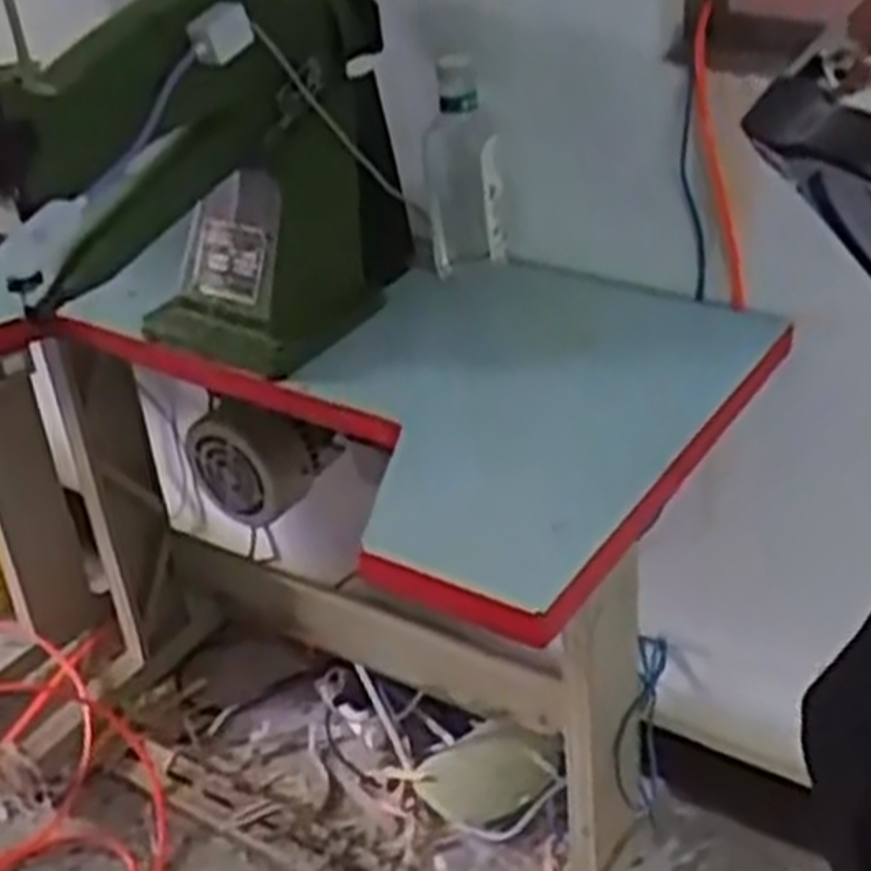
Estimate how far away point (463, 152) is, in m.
1.466
